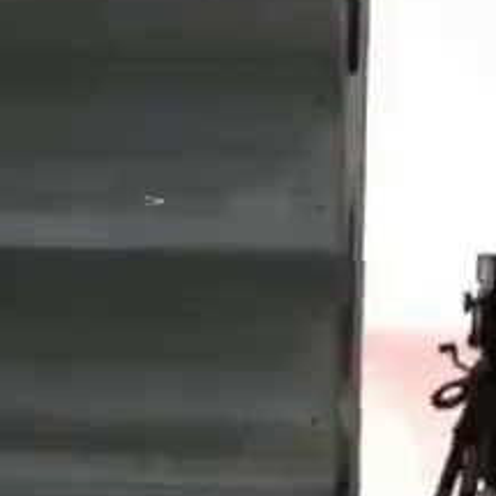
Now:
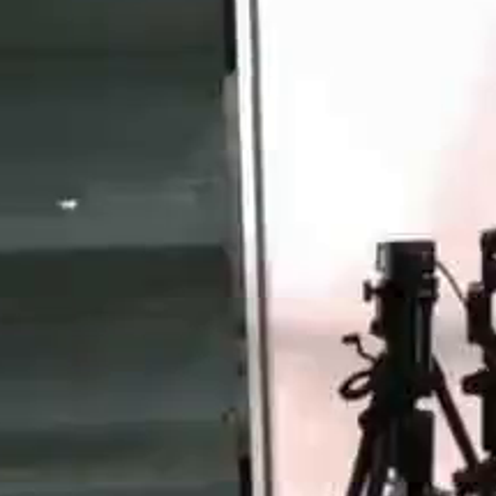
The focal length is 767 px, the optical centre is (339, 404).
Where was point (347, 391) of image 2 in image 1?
[438, 399]
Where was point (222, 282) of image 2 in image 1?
[331, 288]
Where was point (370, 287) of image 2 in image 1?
[470, 298]
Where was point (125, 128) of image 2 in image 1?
[235, 131]
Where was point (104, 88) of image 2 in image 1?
[218, 93]
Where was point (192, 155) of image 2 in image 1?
[298, 160]
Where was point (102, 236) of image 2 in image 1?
[215, 238]
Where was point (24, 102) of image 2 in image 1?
[140, 105]
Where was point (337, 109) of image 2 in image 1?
[442, 117]
